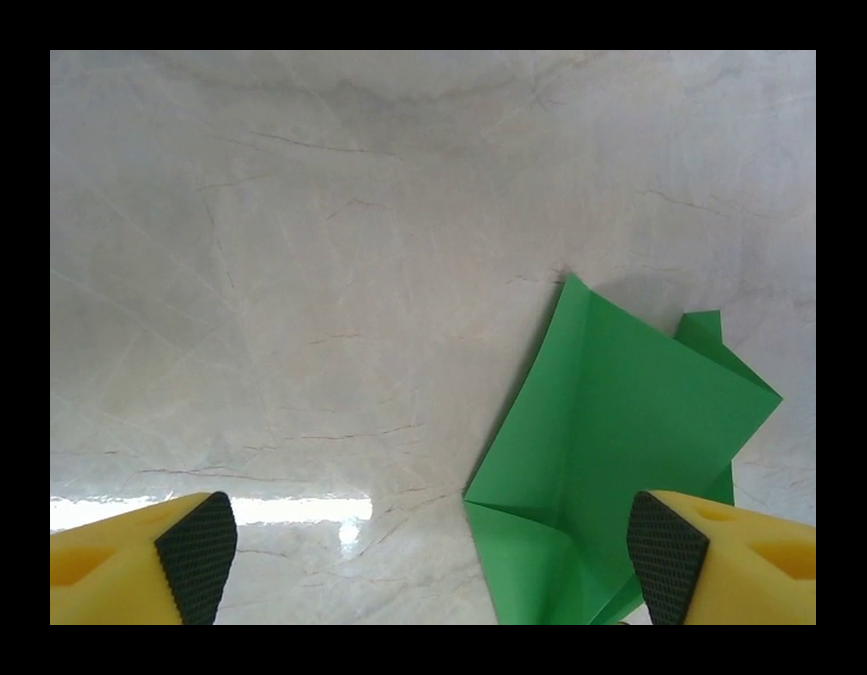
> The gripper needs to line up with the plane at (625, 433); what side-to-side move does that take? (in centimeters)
right: 7.9 centimetres
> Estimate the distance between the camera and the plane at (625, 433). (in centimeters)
roughly 18.8 centimetres
